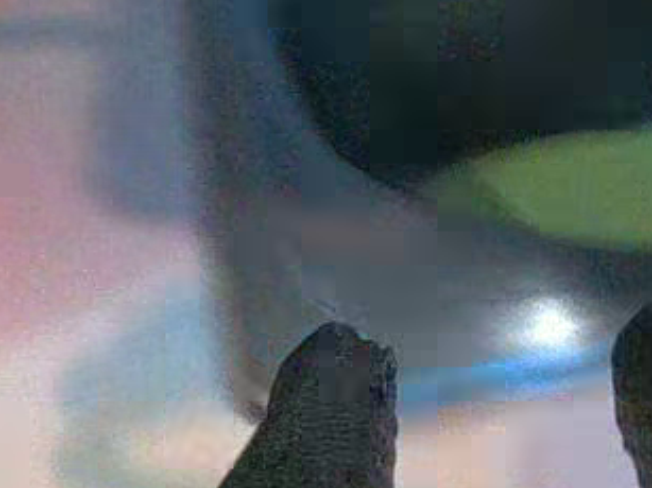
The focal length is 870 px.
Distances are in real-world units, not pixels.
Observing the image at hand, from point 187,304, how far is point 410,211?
0.064 metres

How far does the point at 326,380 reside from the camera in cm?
8.7

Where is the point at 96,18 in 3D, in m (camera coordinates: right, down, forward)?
(-0.096, -0.095, 0.389)

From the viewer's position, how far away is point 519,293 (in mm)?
193

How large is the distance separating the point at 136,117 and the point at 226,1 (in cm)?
12.5

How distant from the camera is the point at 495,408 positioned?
161 mm

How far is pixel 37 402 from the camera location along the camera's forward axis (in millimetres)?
181

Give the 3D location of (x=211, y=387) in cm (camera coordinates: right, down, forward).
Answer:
(-2.3, 3.0, 17.8)

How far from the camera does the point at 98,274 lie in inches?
8.56

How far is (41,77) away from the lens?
336 mm

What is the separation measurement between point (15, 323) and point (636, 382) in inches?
6.03

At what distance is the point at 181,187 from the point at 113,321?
6.2 cm

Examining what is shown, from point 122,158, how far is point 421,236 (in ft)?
0.340

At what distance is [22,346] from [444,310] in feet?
0.304

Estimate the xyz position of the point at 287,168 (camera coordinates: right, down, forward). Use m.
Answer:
(-0.010, -0.021, 0.254)

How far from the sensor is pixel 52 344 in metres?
0.195

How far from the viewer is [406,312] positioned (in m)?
0.189

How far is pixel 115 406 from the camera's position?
0.176 m
